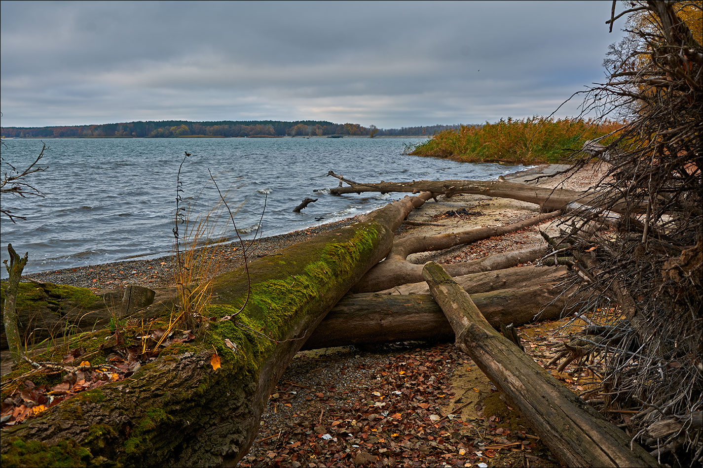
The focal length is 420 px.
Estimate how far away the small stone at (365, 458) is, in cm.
295.3
